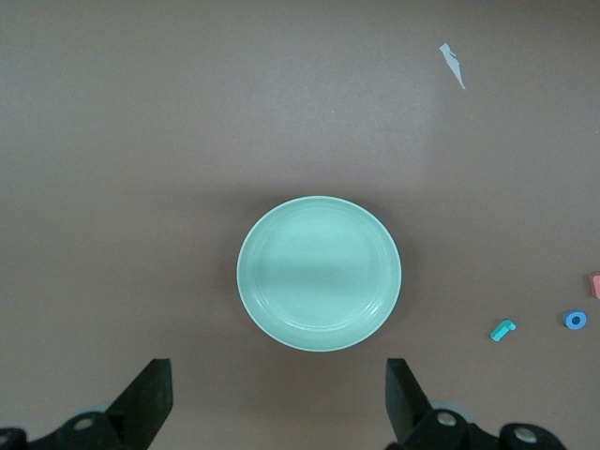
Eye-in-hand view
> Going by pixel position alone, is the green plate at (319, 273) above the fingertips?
Yes.
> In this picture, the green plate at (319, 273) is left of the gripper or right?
Right.
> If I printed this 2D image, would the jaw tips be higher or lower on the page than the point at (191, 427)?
Higher.
